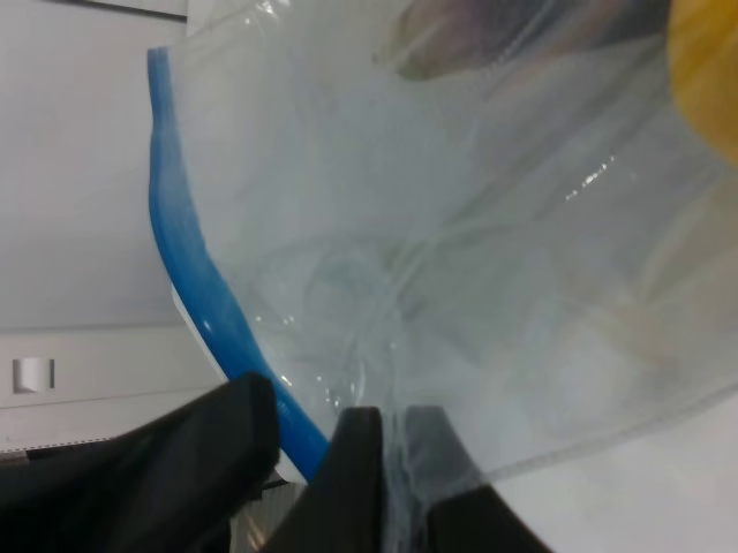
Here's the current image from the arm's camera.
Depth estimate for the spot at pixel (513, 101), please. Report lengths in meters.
0.305 m

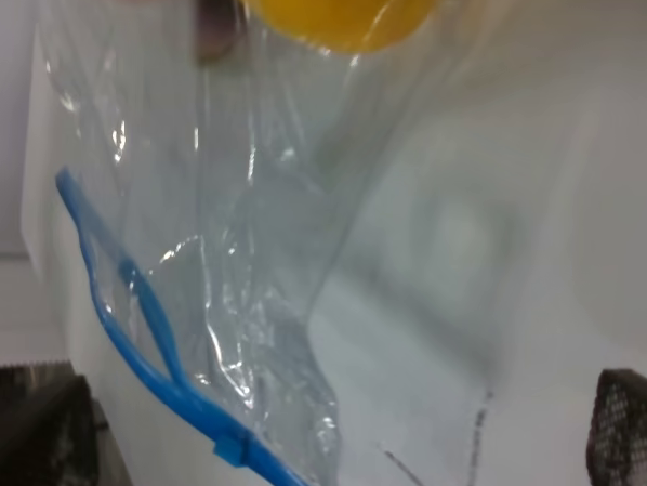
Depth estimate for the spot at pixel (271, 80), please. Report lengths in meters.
0.299 m

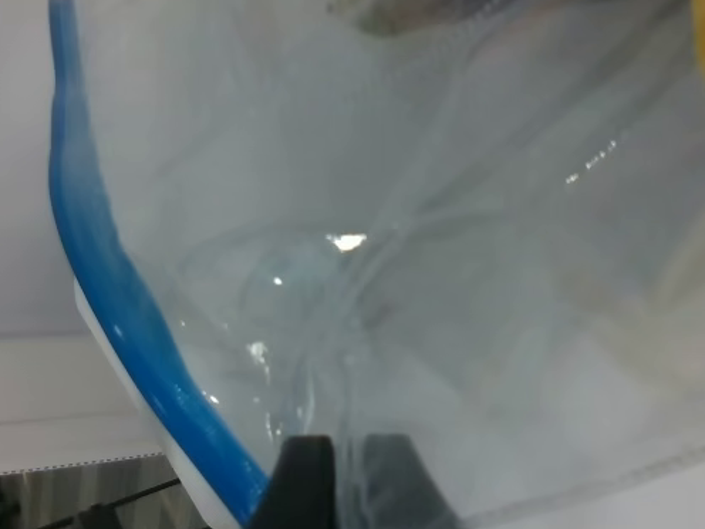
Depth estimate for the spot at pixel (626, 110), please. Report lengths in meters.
0.261 m

